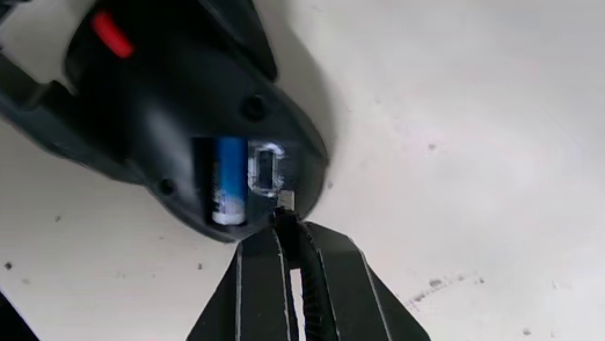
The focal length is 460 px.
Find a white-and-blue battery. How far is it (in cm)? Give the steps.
Pixel: (232, 150)
Opposite edges: (229, 224), (231, 137)
Size in the image = sqrt((231 - 229)^2 + (224 - 137)^2) = 87 px
Physical size ≈ 3.1 cm
Distance = focal length * physical size / size in the image = 460 * 3.1 / 87 = 16.4 cm
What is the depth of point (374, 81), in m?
0.161
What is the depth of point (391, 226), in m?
0.171
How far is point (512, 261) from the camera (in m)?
0.165
